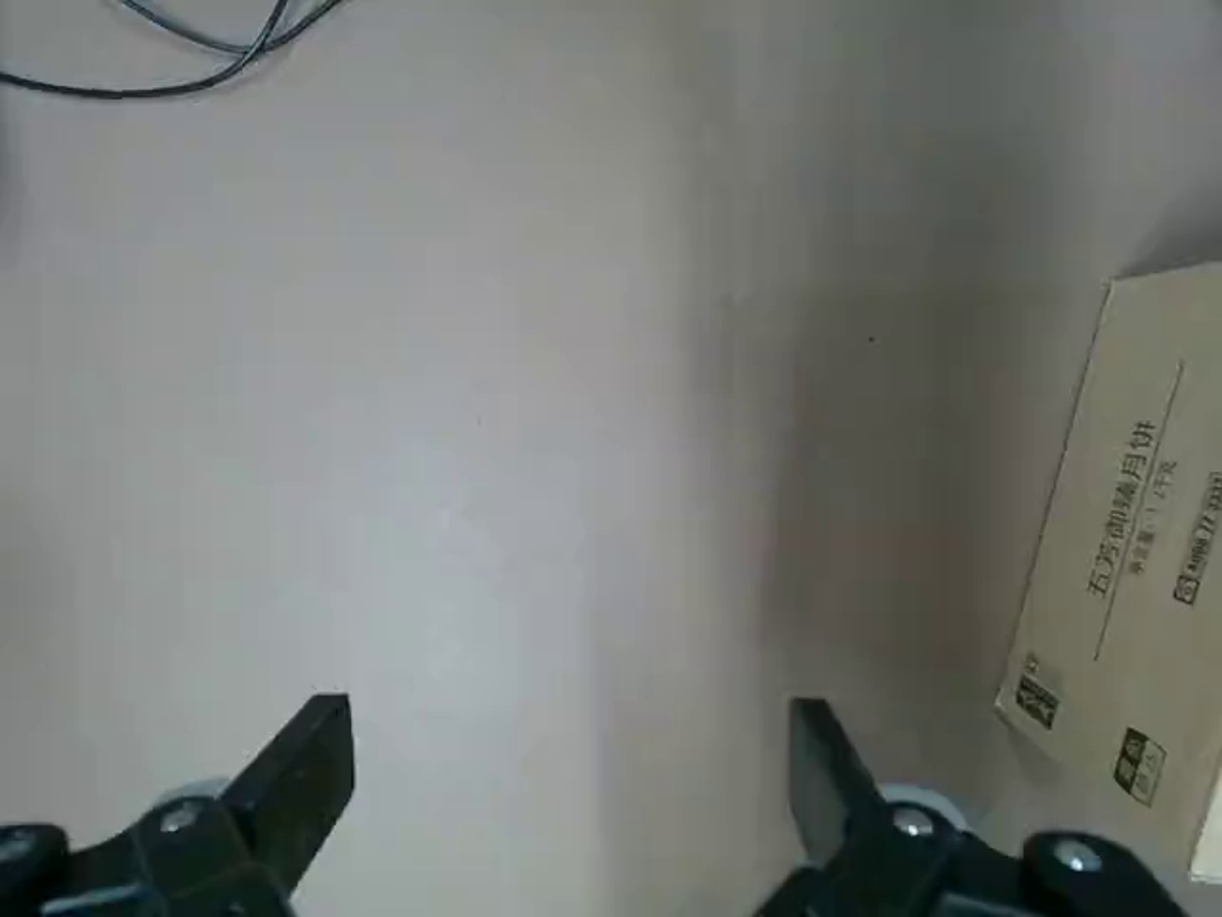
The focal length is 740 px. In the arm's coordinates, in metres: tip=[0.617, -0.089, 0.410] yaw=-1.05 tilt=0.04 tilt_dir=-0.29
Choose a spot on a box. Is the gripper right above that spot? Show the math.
Box: pixel (1114, 669)
Spot straight below the gripper: (596, 482)
Gap right in the picture ≈ 0.324 m
Gap up in the picture ≈ -0.104 m
Picture right, in the arm's axes = (cos(yaw), sin(yaw)) = (cos(-1.05), sin(-1.05)) = (0.498, -0.867)
Picture up, in the arm's axes = (-sin(yaw), cos(yaw)) = (0.867, 0.498)
Move = gap right × picture right + gap up × picture up = 0.324 × (0.498, -0.867) + (-0.104) × (0.867, 0.498) = (0.071, -0.333) m
Goal = tip + move = (0.617, -0.089) + (0.071, -0.333) = (0.688, -0.422) m
Distance to move = √(0.071² + (-0.333)²) = 0.340 m
Lined up (within 0.02 m)? 0.340 ≥ 0.02, so no
